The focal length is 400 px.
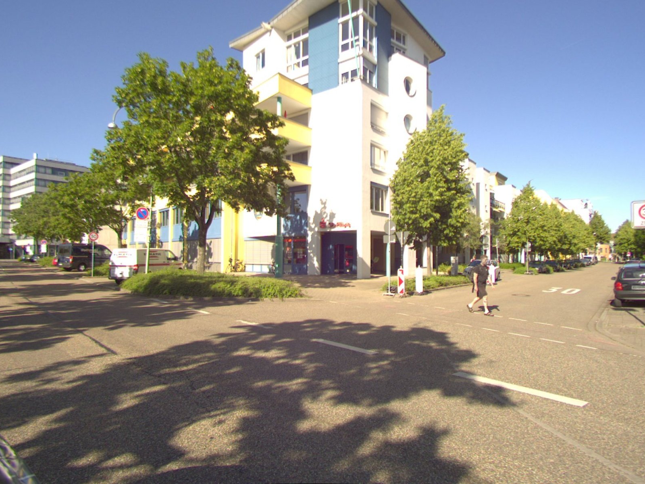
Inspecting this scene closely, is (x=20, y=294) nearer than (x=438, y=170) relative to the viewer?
Yes

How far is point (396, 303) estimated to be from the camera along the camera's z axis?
48.9 feet

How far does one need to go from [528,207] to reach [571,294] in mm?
26450

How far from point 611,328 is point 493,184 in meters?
62.2

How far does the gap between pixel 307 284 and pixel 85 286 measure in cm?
1193

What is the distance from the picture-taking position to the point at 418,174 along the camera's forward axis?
2212 centimetres

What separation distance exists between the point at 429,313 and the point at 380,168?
17906 mm

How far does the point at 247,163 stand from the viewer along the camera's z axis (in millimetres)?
14476

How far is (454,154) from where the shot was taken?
21192 mm

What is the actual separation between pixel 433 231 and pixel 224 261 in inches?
651

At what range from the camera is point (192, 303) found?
544 inches

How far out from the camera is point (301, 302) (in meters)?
14.6

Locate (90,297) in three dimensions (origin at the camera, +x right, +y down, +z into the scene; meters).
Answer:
(-9.12, 2.10, 15.58)

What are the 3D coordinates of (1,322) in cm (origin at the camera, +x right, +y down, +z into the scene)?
(-743, 181, 914)

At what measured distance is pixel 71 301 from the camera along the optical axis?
543 inches

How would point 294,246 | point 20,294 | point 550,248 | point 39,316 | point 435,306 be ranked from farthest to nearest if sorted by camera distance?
point 550,248 → point 294,246 → point 20,294 → point 435,306 → point 39,316

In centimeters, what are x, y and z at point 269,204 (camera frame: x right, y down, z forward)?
(-229, -159, 1745)

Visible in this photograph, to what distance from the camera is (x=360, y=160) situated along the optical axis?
2597cm

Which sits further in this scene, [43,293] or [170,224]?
[170,224]

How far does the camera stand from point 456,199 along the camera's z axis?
72.1 ft

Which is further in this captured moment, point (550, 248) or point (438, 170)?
point (550, 248)

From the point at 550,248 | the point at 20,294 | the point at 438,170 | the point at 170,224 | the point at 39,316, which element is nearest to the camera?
the point at 39,316

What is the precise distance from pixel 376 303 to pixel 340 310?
2578 millimetres
